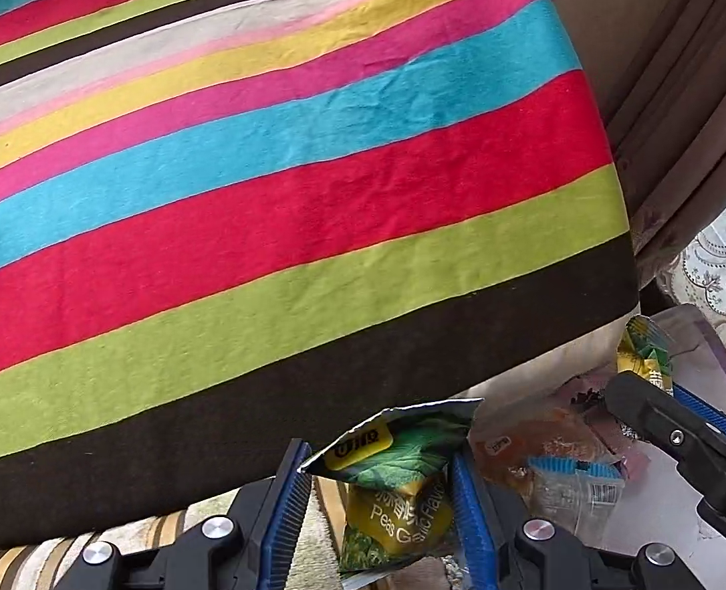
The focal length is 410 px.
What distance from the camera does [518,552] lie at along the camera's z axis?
0.07 m

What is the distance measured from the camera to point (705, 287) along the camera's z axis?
0.81 m

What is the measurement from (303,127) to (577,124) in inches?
6.86

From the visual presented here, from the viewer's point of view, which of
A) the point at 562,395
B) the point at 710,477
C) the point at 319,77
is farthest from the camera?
the point at 562,395

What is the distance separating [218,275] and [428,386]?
11.1 centimetres

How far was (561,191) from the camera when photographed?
229 millimetres

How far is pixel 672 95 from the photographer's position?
0.53 m

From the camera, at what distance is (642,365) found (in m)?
0.14

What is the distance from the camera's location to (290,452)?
0.10m

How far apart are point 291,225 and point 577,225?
166 mm

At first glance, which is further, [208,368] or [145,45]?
[145,45]

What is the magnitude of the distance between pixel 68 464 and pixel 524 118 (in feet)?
1.03

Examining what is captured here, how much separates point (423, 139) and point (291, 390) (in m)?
0.17

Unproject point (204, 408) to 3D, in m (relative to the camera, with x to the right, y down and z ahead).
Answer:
(-0.066, 0.045, 0.156)

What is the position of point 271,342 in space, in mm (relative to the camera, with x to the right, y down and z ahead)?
(-40, 20, 176)

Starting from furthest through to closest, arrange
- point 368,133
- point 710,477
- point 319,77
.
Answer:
point 319,77 > point 368,133 > point 710,477

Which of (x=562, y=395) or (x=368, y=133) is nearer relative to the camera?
(x=368, y=133)

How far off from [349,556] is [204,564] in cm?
5.7

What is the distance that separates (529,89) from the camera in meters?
0.24

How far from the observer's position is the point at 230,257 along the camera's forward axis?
0.20 meters

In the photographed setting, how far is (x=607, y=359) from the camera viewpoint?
20.6cm

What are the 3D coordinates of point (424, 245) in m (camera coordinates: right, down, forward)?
(0.032, -0.026, 0.217)

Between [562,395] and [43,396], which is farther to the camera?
[562,395]
